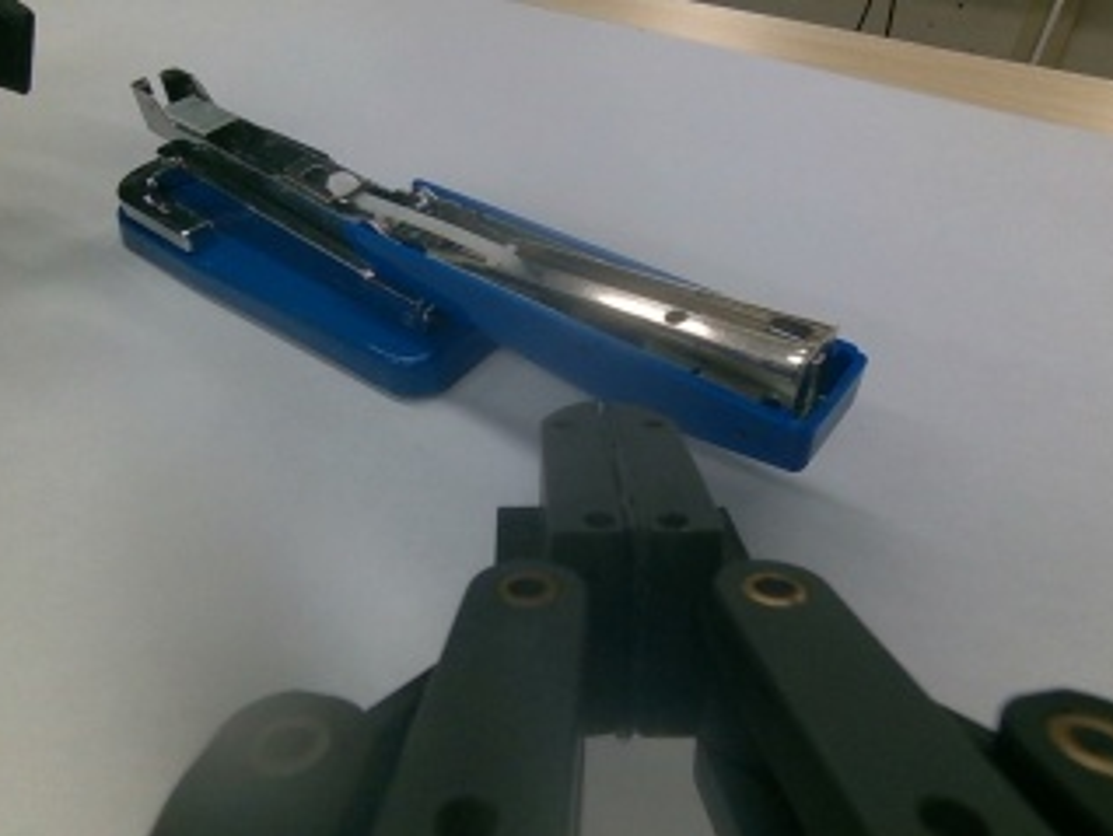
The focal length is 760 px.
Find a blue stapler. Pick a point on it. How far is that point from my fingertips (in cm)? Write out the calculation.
Where the fingertips would meet: pixel (594, 463), depth ≈ 11.2 cm
Blue stapler: pixel (404, 278), depth ≈ 17.2 cm
Forward = object depth − fingertip depth = 17.2 − 11.2 = 6.0 cm
Right of the fingertips ≈ -3.8 cm
Down from the fingertips ≈ -3.8 cm
Distance = √(forward² + right² + down²) = √(6.0² + (-3.8)² + (-3.8)²) = 8.1 cm
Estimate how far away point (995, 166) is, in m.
0.236
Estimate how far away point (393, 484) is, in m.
0.162
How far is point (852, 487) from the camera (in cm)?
15.5
